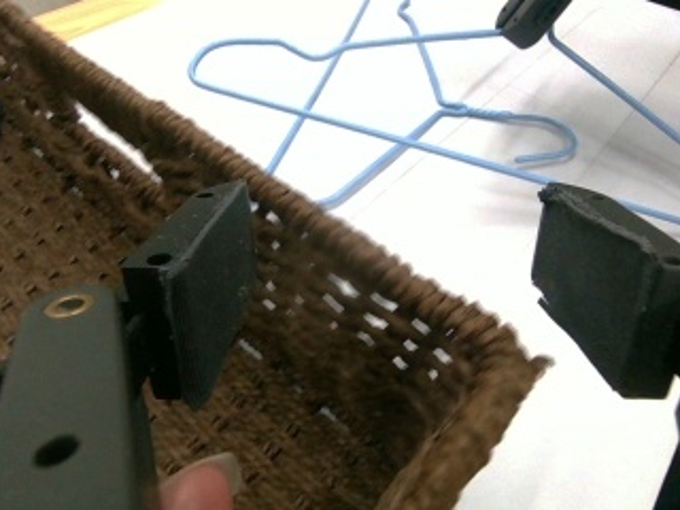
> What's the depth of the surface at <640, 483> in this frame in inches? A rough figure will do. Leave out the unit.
8
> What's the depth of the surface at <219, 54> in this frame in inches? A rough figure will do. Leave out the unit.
15
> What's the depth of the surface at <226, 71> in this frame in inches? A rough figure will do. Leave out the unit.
15
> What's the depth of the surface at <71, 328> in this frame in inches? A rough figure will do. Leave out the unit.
3
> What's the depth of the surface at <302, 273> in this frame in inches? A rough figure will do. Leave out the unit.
6
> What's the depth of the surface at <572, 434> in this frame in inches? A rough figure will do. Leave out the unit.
8
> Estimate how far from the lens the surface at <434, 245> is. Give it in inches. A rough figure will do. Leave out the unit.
11
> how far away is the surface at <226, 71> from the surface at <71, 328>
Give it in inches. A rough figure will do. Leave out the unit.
13
